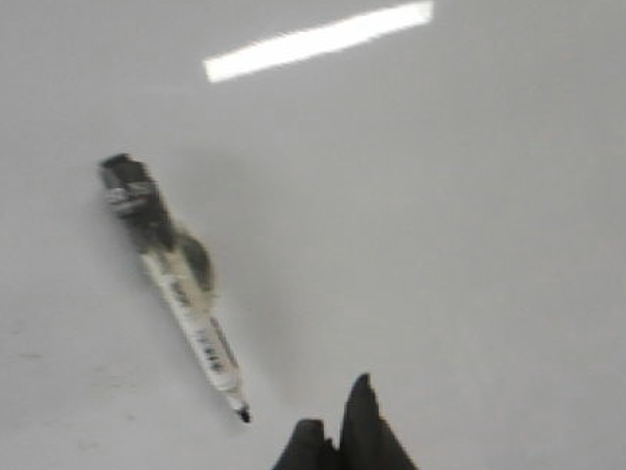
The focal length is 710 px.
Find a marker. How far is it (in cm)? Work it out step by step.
Position in the image: (175, 259)
Endpoints: (115, 155), (239, 371)
Size in the image = sqrt((239 - 115)^2 + (371 - 155)^2) = 249 px
True size: about 11.2 cm
Distance = focal length * true size / size in the image = 710 * 11.2 / 249 = 31.9 cm
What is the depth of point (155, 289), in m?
0.339
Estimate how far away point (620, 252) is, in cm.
38.9
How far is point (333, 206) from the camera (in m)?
0.347
